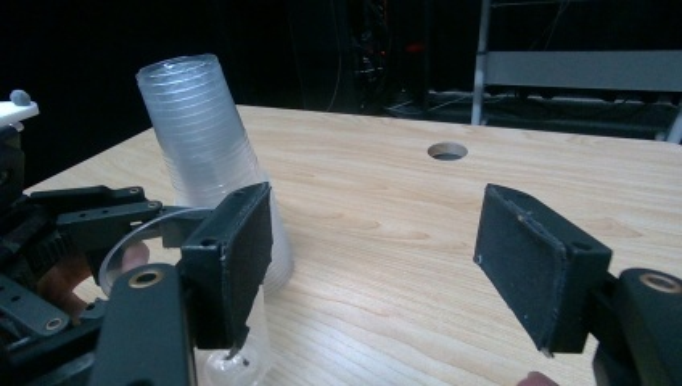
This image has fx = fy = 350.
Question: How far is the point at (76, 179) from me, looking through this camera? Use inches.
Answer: About 20.4 inches from the camera.

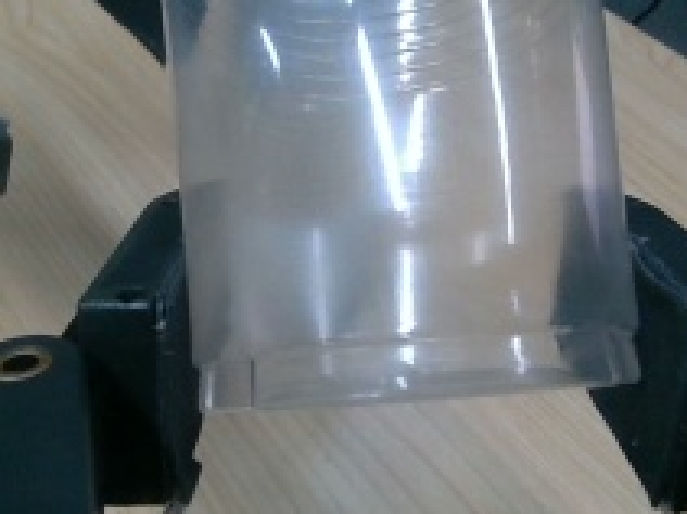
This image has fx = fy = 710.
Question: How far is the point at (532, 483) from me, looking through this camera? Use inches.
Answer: About 11.2 inches from the camera.

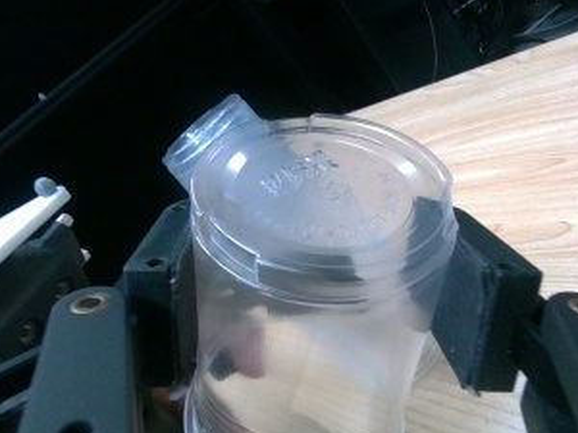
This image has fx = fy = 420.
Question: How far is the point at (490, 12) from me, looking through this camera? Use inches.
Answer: About 66.7 inches from the camera.

